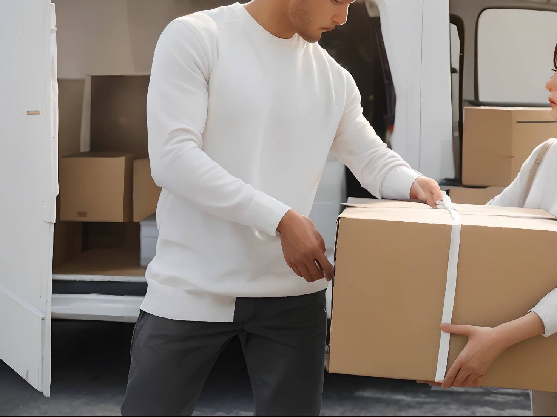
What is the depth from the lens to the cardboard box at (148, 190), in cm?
366.2
